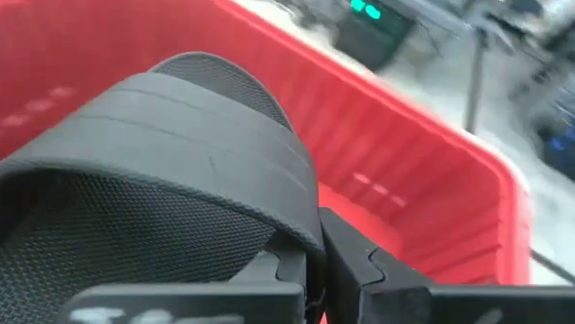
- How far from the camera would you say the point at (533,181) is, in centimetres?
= 219.3
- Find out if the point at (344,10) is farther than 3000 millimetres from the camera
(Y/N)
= N.
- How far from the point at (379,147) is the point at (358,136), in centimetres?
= 3.3
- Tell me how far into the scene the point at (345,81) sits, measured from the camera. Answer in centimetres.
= 38.9
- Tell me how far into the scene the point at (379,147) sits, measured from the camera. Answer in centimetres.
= 43.2
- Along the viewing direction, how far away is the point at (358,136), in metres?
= 0.435
